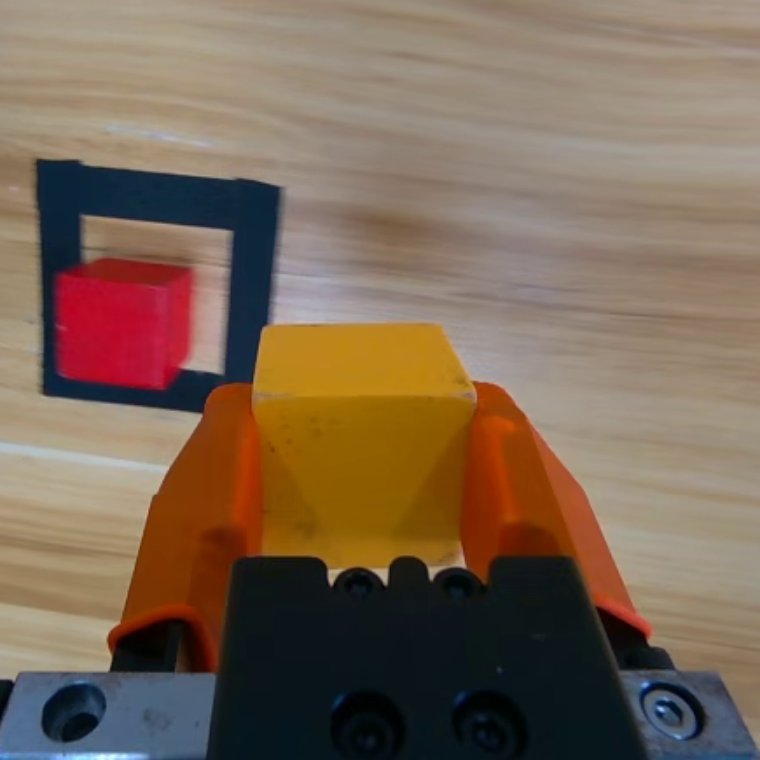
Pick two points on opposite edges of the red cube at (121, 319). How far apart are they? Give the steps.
Actual size ~ 5.0 cm
Edges: (119, 385), (124, 261)
Size in pixels = sqrt((124 - 119)**2 + (385 - 261)**2) = 124 px
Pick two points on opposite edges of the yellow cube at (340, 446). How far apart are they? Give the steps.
Actual size ~ 3.9 cm
Edges: (262, 446), (465, 446)
Size in pixels = 465 - 262 = 203 px
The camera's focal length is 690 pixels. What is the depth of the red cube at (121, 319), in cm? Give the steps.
Distance from the camera = focal length * actual size / size in pixels = 690 * 5.0 / 124 = 27.8 cm
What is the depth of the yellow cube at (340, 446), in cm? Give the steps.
Distance from the camera = focal length * actual size / size in pixels = 690 * 3.9 / 203 = 13.3 cm
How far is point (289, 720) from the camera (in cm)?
6.5
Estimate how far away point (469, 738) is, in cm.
6.6
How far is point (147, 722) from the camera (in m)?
0.074
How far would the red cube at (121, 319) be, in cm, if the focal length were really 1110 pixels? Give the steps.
Distance from the camera = focal length * actual size / size in pixels = 1110 * 5.0 / 124 = 44.8 cm
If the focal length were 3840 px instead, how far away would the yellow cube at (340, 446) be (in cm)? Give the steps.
Distance from the camera = focal length * actual size / size in pixels = 3840 * 3.9 / 203 = 73.8 cm
